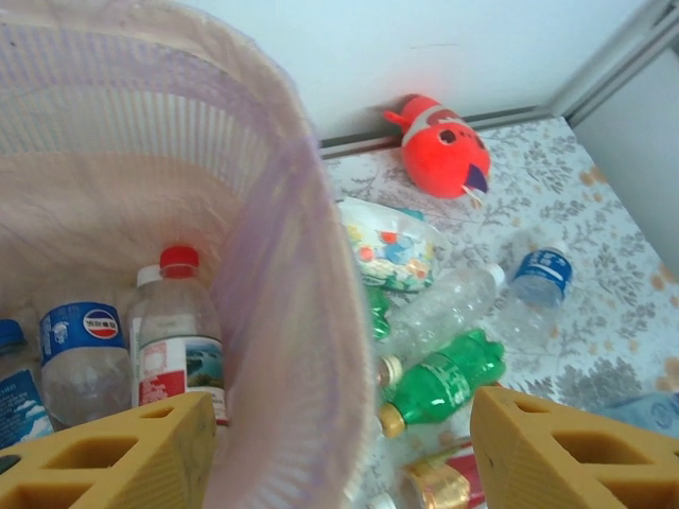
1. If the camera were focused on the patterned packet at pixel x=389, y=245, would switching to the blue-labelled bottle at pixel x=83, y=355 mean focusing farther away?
no
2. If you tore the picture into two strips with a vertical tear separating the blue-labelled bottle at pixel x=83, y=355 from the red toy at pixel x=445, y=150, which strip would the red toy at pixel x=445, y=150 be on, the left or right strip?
right
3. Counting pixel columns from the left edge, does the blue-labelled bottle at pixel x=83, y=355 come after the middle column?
no
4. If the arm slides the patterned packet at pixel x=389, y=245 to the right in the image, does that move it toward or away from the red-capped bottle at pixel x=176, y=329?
away from
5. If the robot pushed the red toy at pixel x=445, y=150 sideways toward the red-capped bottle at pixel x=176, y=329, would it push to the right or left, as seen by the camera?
left
